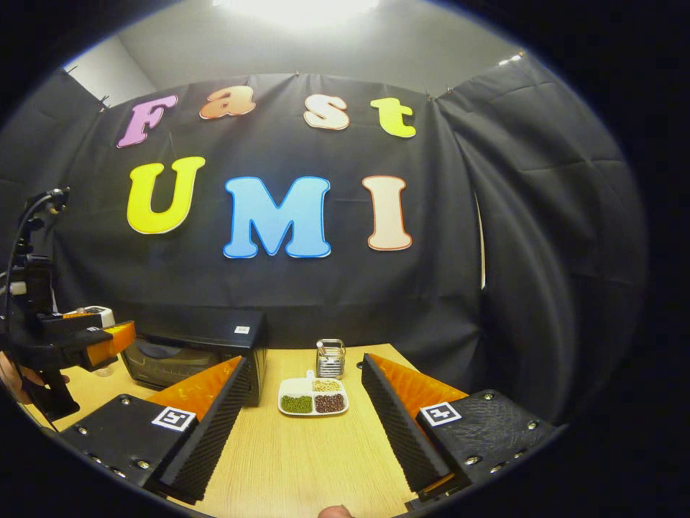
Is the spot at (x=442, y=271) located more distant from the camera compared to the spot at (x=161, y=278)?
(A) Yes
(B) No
(A) Yes
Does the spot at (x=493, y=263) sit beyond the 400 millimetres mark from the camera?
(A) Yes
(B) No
(A) Yes
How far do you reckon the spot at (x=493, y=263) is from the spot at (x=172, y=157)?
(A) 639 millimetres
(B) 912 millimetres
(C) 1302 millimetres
(C) 1302 millimetres
